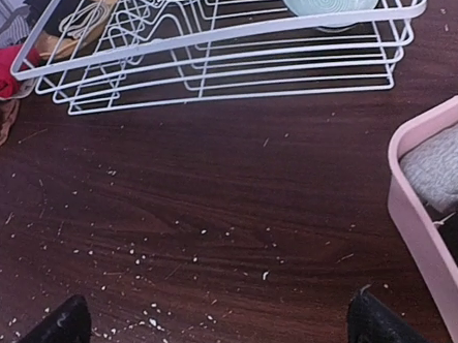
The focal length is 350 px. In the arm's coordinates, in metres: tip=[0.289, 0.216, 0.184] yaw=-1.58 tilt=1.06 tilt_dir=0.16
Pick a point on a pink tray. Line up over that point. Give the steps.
Pink tray: pixel (408, 214)
Where the gripper would land: (287, 333)
Offset right in the image ≈ 0.091 m
Offset up in the image ≈ 0.059 m
Image right, in the arm's axes = (cos(yaw), sin(yaw)) = (cos(-1.58), sin(-1.58)) = (-0.009, -1.000)
Image up, in the arm's axes = (-sin(yaw), cos(yaw)) = (1.000, -0.009)
Move = offset right * image right + offset up * image up = 0.091 * (-0.009, -1.000) + 0.059 * (1.000, -0.009) = (0.058, -0.092) m
Goal = tip + move = (0.289, 0.216) + (0.058, -0.092) = (0.347, 0.124) m
Distance to move = sqrt(0.058^2 + (-0.092)^2) = 0.109 m
Lined up before the move (within 0.02 m)? 0.109 >= 0.02, so no
